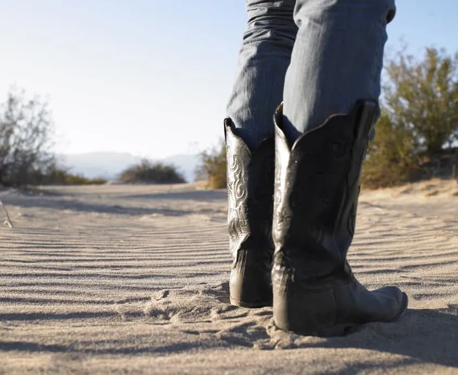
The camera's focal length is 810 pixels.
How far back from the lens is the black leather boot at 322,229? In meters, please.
1.27 m.
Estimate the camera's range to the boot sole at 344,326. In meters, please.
Depth: 1.31 m.
